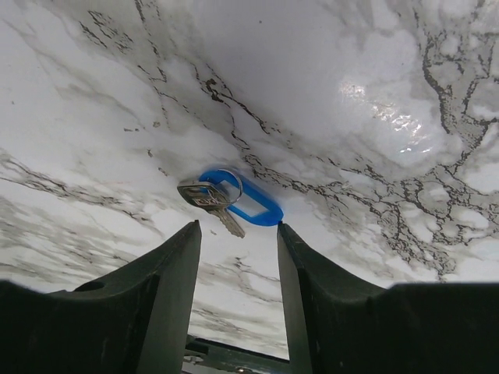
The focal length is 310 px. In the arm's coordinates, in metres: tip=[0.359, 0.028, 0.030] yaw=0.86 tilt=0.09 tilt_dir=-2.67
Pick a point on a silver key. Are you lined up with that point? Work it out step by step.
Silver key: pixel (203, 195)
Where the gripper would land: (241, 207)
Offset right in the picture ~ -0.018 m
Offset up in the picture ~ 0.011 m
Picture right, in the arm's axes = (cos(yaw), sin(yaw)) = (cos(0.86), sin(0.86)) = (0.652, 0.758)
Picture up, in the arm's axes = (-sin(yaw), cos(yaw)) = (-0.758, 0.652)
Move = offset right * picture right + offset up * picture up = -0.018 * (0.652, 0.758) + 0.011 * (-0.758, 0.652) = (-0.020, -0.006) m
New position = tip + move = (0.359, 0.028) + (-0.020, -0.006) = (0.339, 0.022) m
Length of the move = sqrt((-0.020)**2 + (-0.006)**2) = 0.021 m
Lined up (within 0.02 m)? 0.021 >= 0.02, so no
